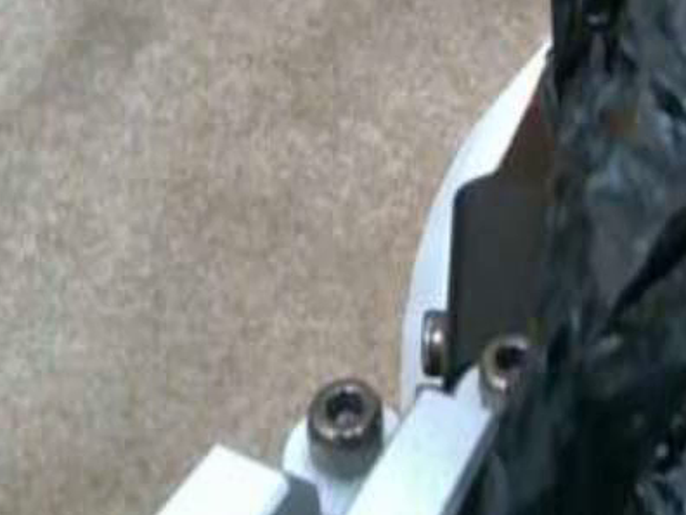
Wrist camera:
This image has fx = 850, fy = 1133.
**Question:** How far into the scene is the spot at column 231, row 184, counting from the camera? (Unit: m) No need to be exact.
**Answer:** 0.51 m

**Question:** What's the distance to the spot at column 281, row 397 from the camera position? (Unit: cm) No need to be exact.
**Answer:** 45 cm

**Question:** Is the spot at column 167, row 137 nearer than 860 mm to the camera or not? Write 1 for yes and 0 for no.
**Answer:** 1

